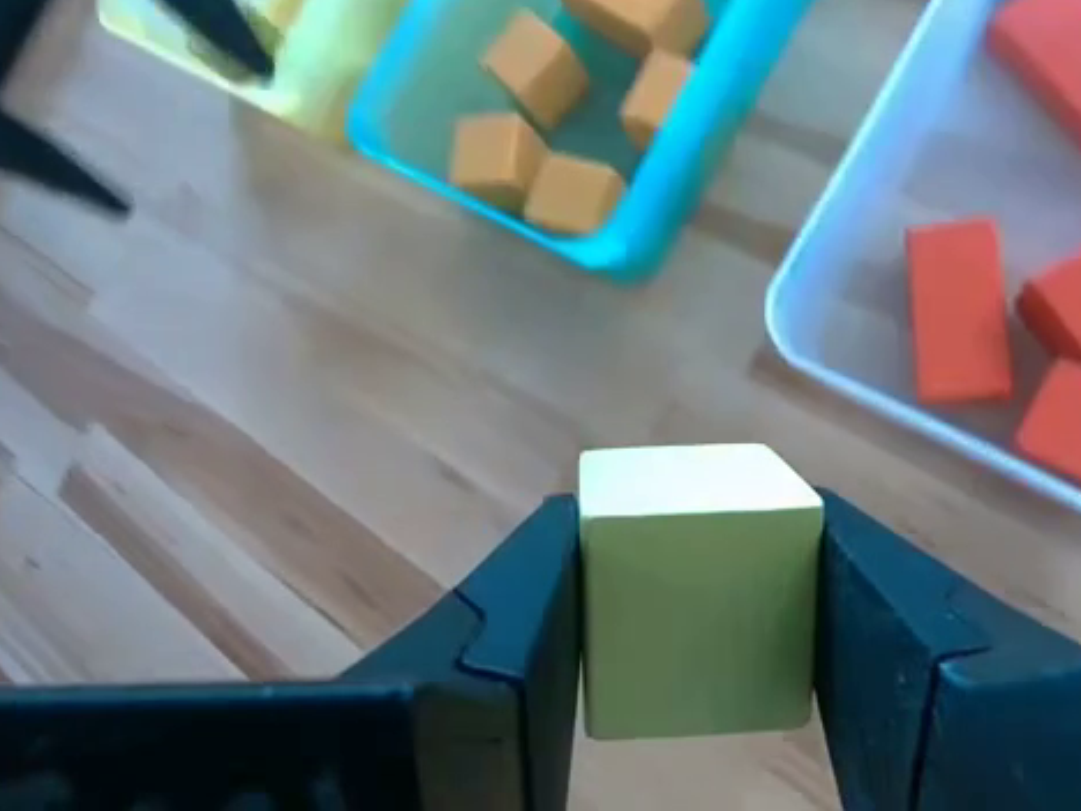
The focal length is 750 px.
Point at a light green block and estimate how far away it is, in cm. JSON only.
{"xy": [701, 585], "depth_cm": 8.9}
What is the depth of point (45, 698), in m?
0.035
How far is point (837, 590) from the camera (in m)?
0.082
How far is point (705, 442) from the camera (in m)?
0.289
